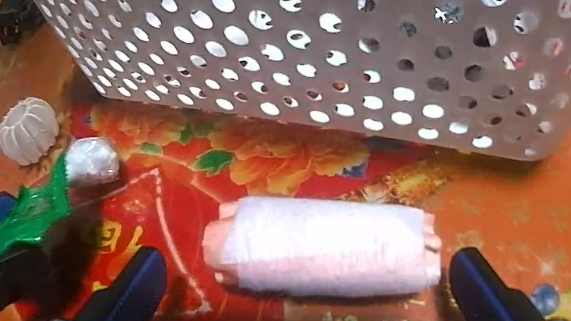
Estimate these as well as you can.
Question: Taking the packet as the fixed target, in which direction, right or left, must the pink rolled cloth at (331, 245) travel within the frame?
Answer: left

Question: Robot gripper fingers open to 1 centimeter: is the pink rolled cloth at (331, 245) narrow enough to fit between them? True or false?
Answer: False.

